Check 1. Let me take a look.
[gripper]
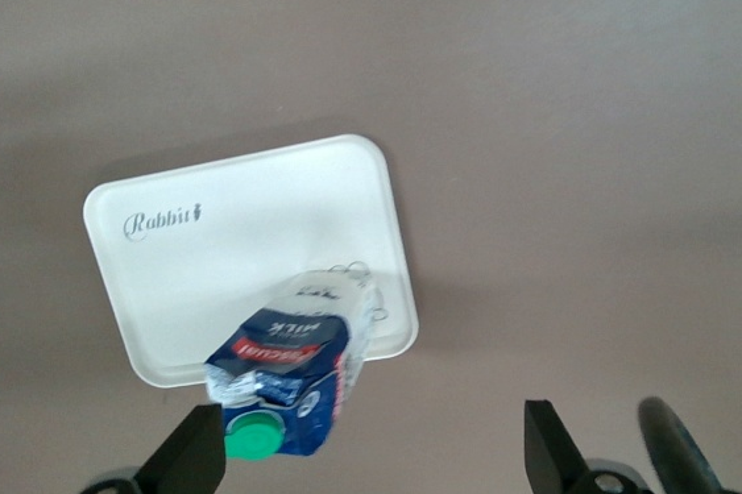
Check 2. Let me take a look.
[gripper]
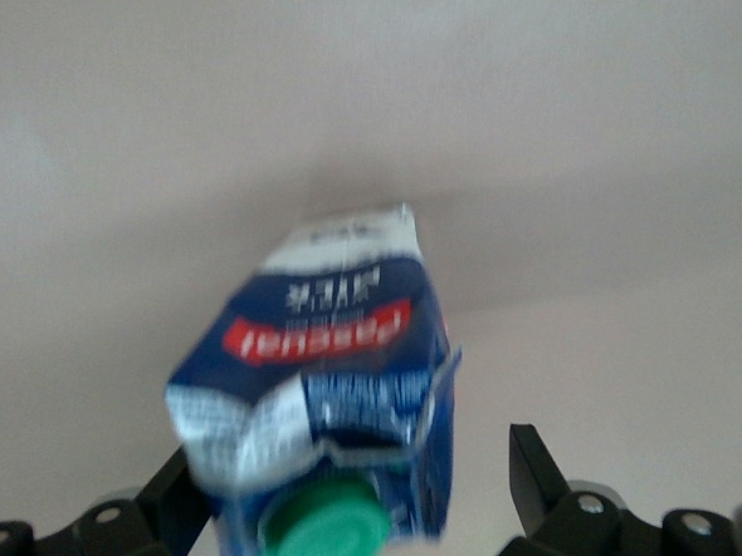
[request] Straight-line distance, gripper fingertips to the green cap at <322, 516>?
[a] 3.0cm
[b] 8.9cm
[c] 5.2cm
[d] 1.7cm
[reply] c
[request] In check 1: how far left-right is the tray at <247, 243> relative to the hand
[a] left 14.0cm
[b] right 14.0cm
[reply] a
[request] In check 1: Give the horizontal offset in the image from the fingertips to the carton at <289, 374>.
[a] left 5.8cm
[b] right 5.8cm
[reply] a
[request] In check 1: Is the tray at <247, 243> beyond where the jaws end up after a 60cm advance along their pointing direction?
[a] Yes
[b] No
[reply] b
